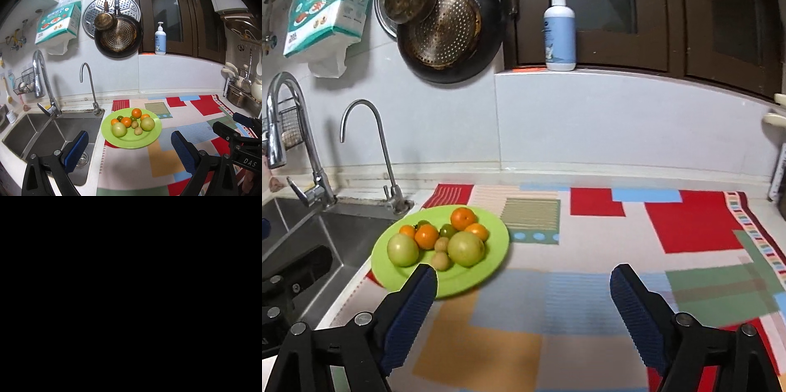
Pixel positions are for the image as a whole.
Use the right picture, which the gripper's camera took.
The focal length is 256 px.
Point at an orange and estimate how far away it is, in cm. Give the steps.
Location: (463, 218)
Edge pixels: (451, 224), (472, 211)
Size in the image = √((472 − 451)² + (224 − 211)²) = 25 px
True size ≈ 4.1 cm
Depth = focal length × true size / size in the image = 256 × 4.1 / 25 = 42.0 cm
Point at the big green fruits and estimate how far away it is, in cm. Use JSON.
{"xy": [402, 249], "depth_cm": 32.8}
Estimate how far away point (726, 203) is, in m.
0.439
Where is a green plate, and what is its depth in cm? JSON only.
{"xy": [454, 283], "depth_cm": 30.5}
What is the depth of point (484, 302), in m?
0.293
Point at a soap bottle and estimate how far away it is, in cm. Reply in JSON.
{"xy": [560, 30], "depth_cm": 40.1}
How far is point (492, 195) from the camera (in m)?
0.524
